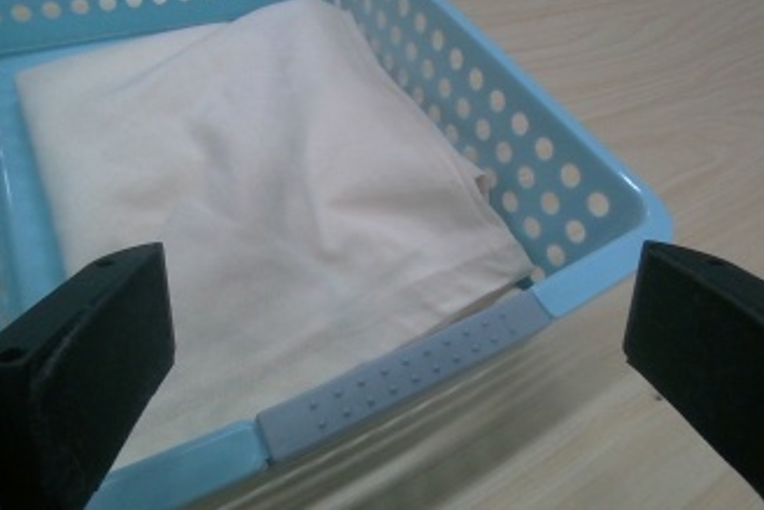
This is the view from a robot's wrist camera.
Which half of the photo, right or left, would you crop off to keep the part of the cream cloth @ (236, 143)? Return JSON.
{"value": "right"}
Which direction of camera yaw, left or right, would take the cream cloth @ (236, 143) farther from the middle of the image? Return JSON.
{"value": "right"}
